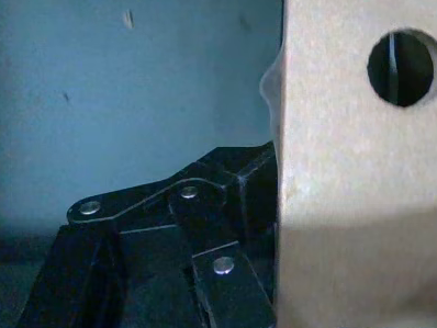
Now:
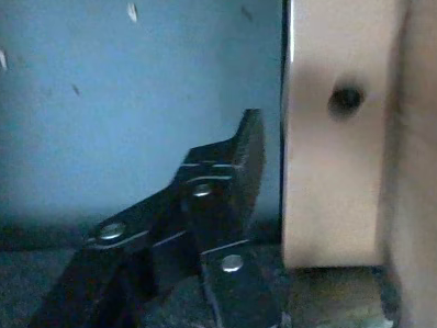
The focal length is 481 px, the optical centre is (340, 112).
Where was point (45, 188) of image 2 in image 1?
[31, 197]
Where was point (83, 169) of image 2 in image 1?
[71, 179]
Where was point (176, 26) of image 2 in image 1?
[172, 35]
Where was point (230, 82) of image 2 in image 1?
[225, 93]
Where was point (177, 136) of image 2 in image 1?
[170, 148]
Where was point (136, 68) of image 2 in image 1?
[130, 76]
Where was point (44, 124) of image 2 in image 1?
[32, 131]
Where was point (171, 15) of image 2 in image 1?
[168, 23]
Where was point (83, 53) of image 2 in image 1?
[76, 59]
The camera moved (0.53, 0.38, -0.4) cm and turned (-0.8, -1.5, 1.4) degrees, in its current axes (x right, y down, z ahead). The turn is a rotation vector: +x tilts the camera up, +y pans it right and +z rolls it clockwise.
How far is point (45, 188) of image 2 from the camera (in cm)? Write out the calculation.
In image 1: (31, 197)
Lens distortion: small
Without the rotation = (31, 197) rotated by (0.8, 1.5, -1.4) degrees = (51, 196)
Shift in y = 196 - 188 = 8 px, too small to triangulate
Depth by eye ≈ 25.5 cm
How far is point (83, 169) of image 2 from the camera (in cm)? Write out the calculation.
In image 1: (71, 179)
Lens distortion: small
Without the rotation = (71, 179) rotated by (0.8, 1.5, -1.4) degrees = (89, 178)
Shift in y = 178 - 169 = 9 px, too small to triangulate
Depth by eye ≈ 25.5 cm
